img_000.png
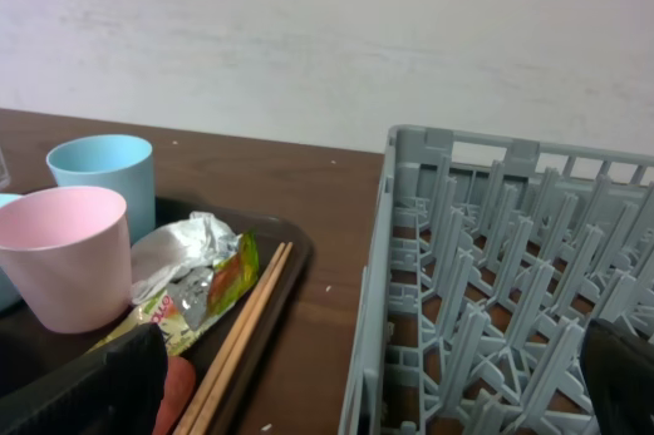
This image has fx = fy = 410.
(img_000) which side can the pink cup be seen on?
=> left
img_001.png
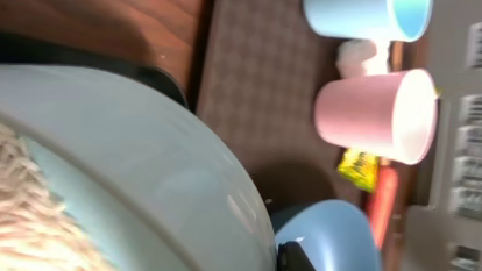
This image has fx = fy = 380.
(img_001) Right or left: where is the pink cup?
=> right
